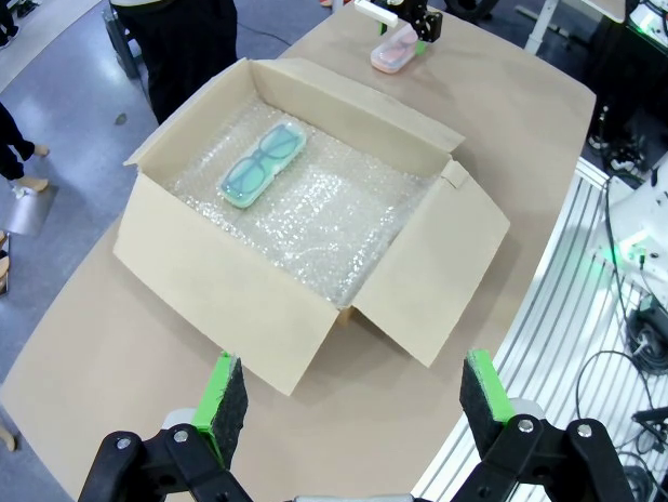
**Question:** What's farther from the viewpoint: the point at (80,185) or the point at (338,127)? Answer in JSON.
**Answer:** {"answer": "point at (80,185)"}

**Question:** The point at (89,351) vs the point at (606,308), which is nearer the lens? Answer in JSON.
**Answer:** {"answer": "point at (89,351)"}

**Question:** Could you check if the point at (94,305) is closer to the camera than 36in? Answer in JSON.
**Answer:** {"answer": true}

